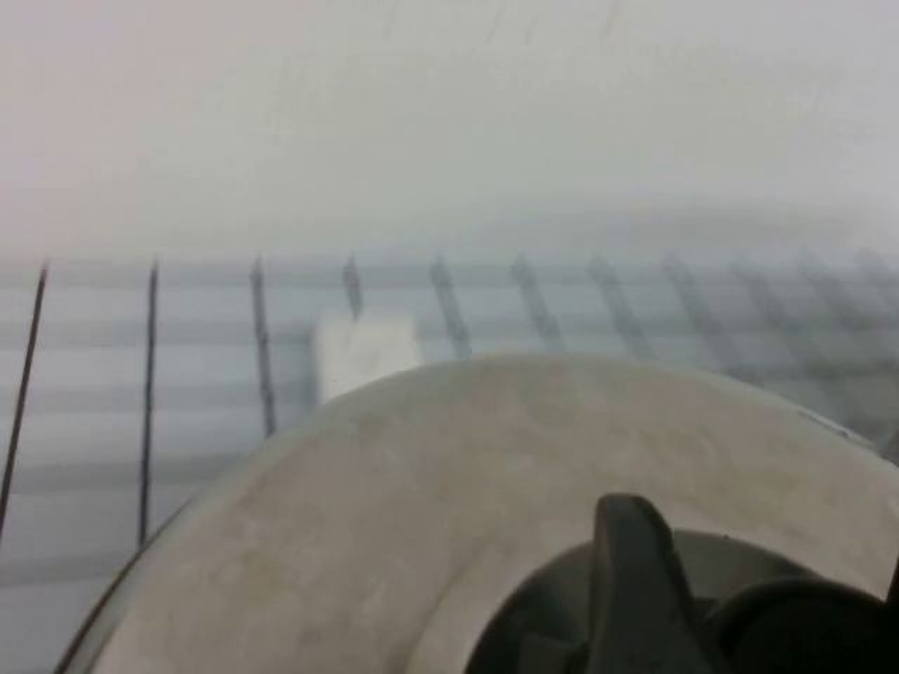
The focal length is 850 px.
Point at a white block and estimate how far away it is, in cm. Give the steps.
Pixel: (372, 347)
Edge pixels: (317, 360), (420, 351)
Apparent span = sqrt((420 - 317)^2 + (360 - 351)^2) = 103 px
True span ≈ 4.5 cm
Depth = focal length * true span / apparent span = 850 * 4.5 / 103 = 37.1 cm
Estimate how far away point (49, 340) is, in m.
0.37
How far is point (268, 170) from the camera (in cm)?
42.1
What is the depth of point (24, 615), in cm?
27.3
